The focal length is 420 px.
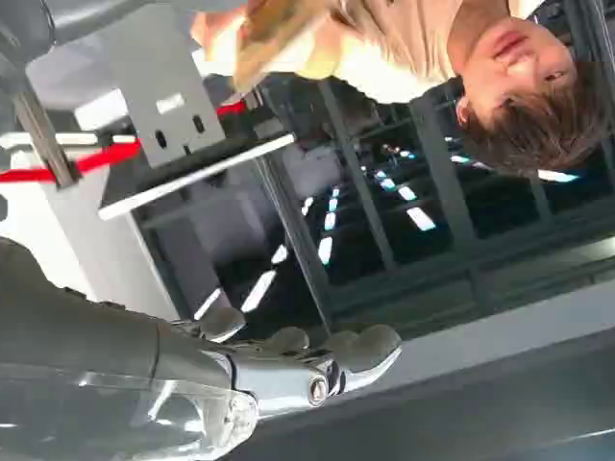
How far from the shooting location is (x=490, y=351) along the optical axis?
2914 millimetres

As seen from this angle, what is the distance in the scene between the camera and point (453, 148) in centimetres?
308.5

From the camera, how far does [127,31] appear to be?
967mm

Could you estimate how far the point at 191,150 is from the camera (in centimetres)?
98.8

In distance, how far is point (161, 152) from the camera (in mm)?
983

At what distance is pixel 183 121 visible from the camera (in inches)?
38.82

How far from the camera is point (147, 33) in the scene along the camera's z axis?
97.3cm
